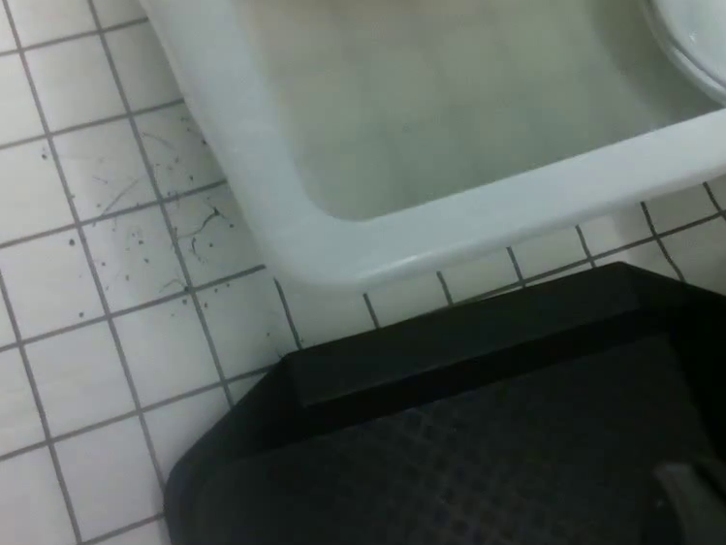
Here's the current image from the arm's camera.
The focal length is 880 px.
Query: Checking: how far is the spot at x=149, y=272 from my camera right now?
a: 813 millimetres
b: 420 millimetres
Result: b
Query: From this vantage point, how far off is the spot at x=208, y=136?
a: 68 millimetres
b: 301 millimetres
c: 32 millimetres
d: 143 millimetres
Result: b
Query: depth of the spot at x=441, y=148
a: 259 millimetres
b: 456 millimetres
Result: b
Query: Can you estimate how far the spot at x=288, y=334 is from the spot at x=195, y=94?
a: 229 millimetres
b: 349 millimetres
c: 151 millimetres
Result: c
